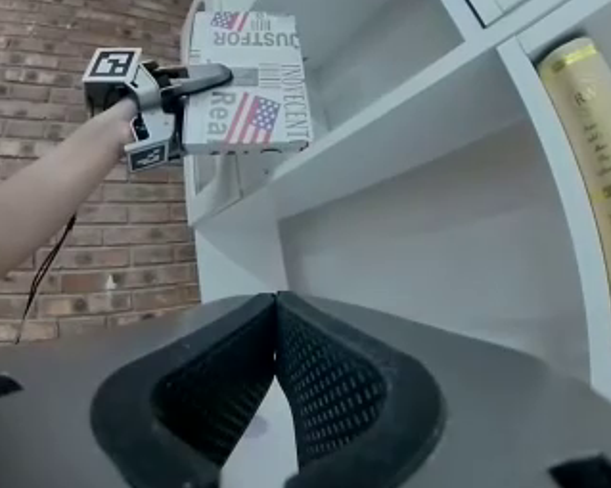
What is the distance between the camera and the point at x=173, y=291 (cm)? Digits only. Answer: 77.1
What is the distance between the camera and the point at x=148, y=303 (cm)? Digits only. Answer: 72.9
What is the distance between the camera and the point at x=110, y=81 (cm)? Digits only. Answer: 25.2
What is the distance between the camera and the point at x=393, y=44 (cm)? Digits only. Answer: 43.9
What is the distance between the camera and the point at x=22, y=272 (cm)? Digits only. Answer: 54.0
